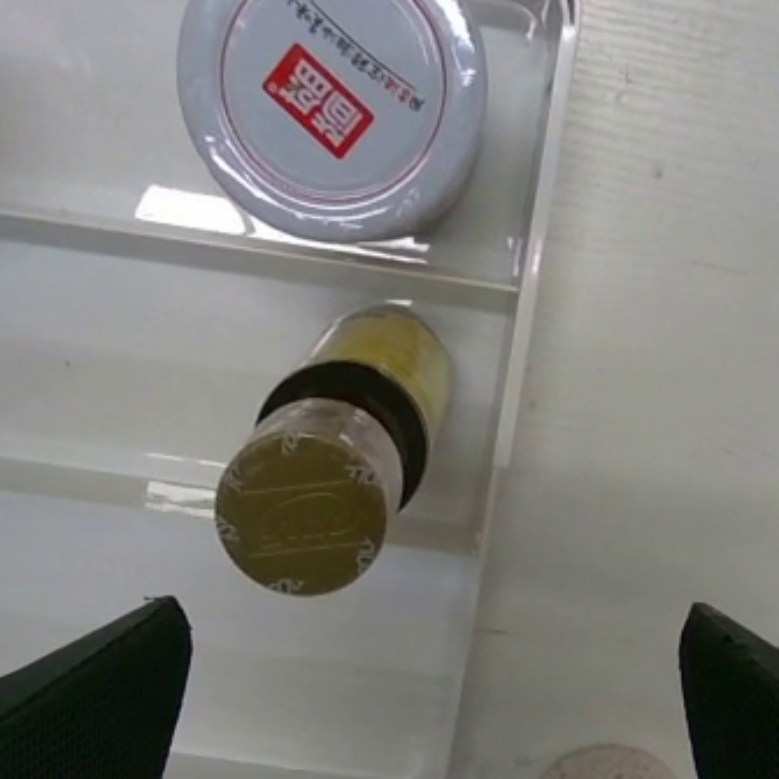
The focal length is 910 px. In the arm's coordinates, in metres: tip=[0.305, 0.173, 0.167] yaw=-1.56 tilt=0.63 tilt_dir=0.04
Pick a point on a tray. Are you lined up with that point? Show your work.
Tray: pixel (191, 212)
Going straight down, the gripper lands at: (462, 452)
Error right in the picture ~ -0.082 m
Error up in the picture ~ 0.074 m
Picture right, in the arm's axes = (cos(yaw), sin(yaw)) = (cos(-1.56), sin(-1.56)) = (0.011, -1.000)
Picture up, in the arm's axes = (-sin(yaw), cos(yaw)) = (1.000, 0.011)
Move = error right * picture right + error up * picture up = -0.082 * (0.011, -1.000) + 0.074 * (1.000, 0.011) = (0.073, 0.083) m
Target = tip + move = (0.305, 0.173) + (0.073, 0.083) = (0.378, 0.256) m
Length of the move = sqrt(0.073**2 + 0.083**2) = 0.111 m
Lined up (within 0.02 m)? 0.111 >= 0.02, so no
